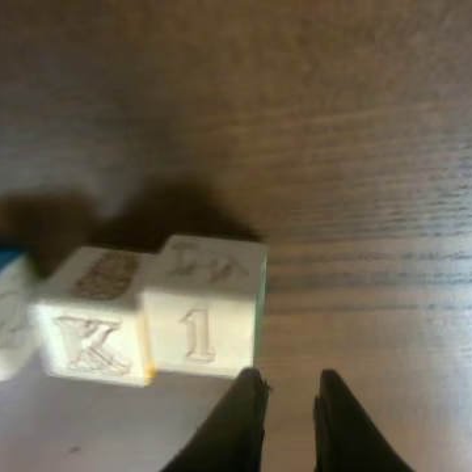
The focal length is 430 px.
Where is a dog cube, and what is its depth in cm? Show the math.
Pixel: (205, 275)
Opposite edges: (195, 372), (208, 239)
Size in the image = √((208 - 195)² + (372 - 239)²) = 134 px
Actual size ≈ 4.0 cm
Distance from the camera = focal length · actual size / size in the image = 430 · 4.0 / 134 = 12.8 cm
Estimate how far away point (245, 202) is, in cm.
13.1
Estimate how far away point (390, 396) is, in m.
0.167
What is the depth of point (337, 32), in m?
0.107
